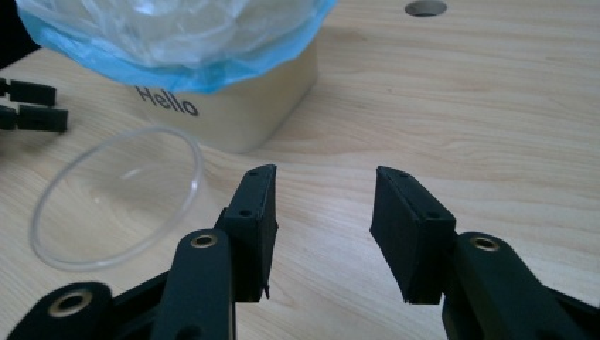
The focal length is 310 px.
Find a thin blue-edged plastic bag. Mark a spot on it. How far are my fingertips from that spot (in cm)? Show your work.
Where the fingertips would meet: at (323, 187), depth ~ 11.2 cm
Thin blue-edged plastic bag: at (173, 46), depth ~ 16.4 cm
Ahead = object depth - fingertip depth = 16.4 - 11.2 = 5.2 cm
Right of the fingertips ~ -7.6 cm
Down from the fingertips ~ -7.3 cm
Distance = sqrt(ahead**2 + right**2 + down**2) = sqrt(5.2**2 + (-7.6)**2 + (-7.3)**2) = 11.8 cm
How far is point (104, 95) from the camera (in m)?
0.364
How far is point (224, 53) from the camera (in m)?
0.172
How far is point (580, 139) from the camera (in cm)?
21.7
